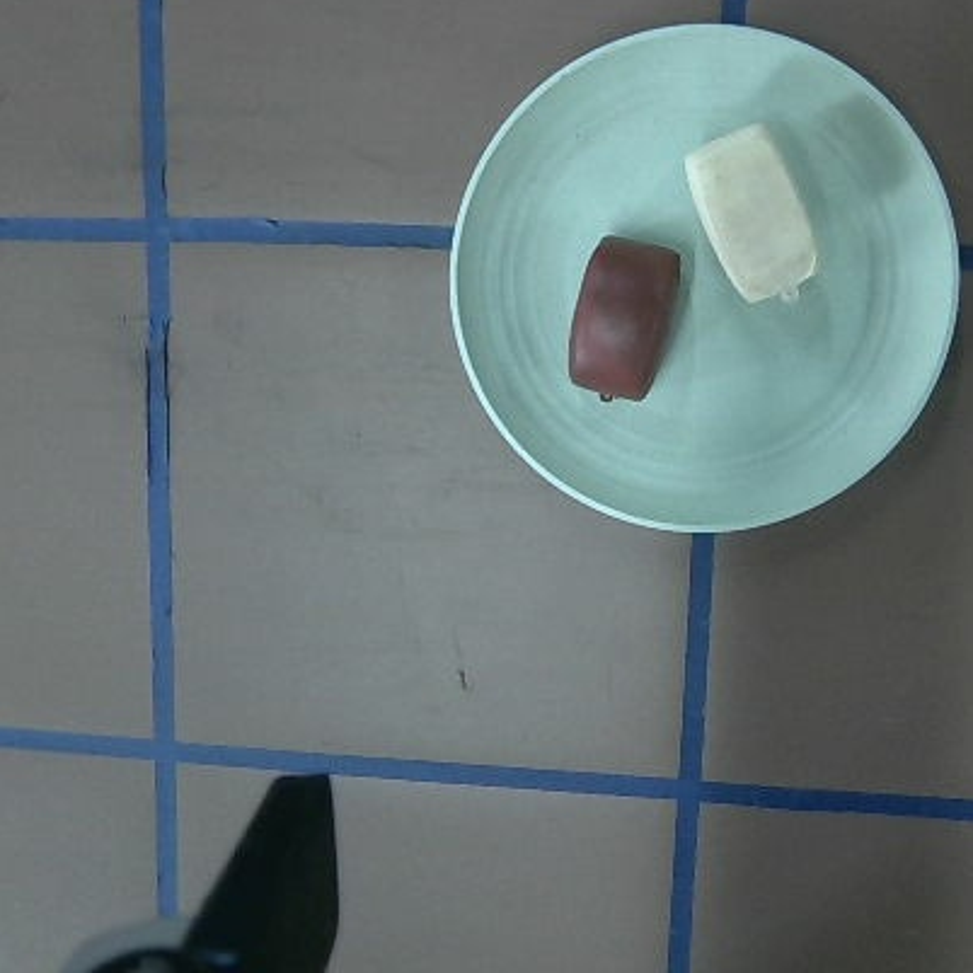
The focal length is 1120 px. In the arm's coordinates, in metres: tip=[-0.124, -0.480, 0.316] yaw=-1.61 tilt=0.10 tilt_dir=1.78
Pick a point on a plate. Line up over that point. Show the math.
Plate: at (778, 402)
Spot straight below the gripper: (682, 435)
Gap right in the picture ≈ 0.039 m
Gap up in the picture ≈ 0.015 m
Picture right, in the arm's axes = (cos(yaw), sin(yaw)) = (cos(-1.61), sin(-1.61)) = (-0.039, -0.999)
Picture up, in the arm's axes = (-sin(yaw), cos(yaw)) = (0.999, -0.039)
Move = gap right × picture right + gap up × picture up = 0.039 × (-0.039, -0.999) + 0.015 × (0.999, -0.039) = (0.013, -0.040) m
New position = tip + move = (-0.124, -0.480) + (0.013, -0.040) = (-0.111, -0.520) m
Length of the move = √(0.013² + (-0.040)²) = 0.042 m
Lined up before the move (within 0.02 m)? 0.042 ≥ 0.02, so no
